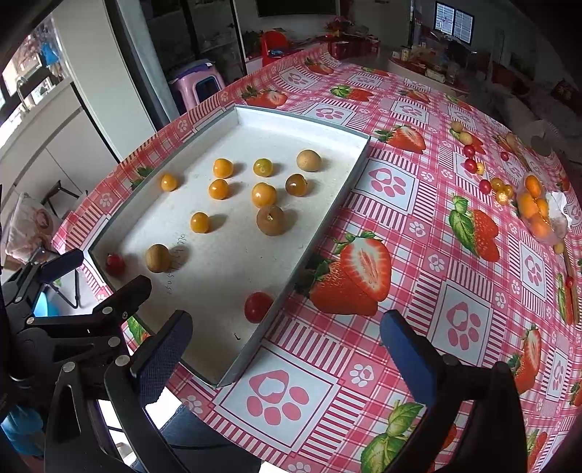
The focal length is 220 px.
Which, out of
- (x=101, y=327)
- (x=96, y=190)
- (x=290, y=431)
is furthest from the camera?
(x=96, y=190)

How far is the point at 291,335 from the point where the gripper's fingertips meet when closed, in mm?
48

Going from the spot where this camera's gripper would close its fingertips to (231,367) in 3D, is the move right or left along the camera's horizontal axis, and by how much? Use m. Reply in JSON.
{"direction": "left", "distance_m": 0.035}

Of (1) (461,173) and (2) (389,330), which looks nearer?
(2) (389,330)

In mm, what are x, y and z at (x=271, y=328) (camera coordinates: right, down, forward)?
(-11, 63, 169)

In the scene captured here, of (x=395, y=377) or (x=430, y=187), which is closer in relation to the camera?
(x=395, y=377)

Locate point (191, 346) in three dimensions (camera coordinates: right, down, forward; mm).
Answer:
(-78, 80, 161)

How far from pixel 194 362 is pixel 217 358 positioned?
0.84 inches

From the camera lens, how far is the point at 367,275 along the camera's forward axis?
0.184 metres

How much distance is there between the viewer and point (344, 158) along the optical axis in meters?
0.254

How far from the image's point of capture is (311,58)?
0.428 m

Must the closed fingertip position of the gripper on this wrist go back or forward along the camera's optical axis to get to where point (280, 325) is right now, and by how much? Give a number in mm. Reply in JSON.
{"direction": "forward", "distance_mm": 41}

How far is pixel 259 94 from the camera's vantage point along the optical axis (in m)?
0.348

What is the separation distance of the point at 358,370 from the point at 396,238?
12.7cm

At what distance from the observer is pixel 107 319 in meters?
0.090

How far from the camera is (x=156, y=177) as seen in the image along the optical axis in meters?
0.233

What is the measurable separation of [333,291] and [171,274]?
149 millimetres

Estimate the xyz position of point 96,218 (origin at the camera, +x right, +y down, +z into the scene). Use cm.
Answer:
(-24.2, -3.8, 20.9)

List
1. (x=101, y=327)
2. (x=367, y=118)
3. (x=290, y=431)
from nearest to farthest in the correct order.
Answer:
(x=101, y=327) < (x=290, y=431) < (x=367, y=118)

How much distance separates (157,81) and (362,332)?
1.371 metres

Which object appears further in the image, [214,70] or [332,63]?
[214,70]

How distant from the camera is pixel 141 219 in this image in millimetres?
233

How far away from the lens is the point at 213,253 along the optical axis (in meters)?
0.200

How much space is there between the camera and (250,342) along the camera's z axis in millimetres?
137

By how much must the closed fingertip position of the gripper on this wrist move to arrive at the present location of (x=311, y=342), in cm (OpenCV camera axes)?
(2.0, 3.6, 3.2)

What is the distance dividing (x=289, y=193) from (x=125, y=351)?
7.63 inches

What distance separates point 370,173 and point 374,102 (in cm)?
22.8
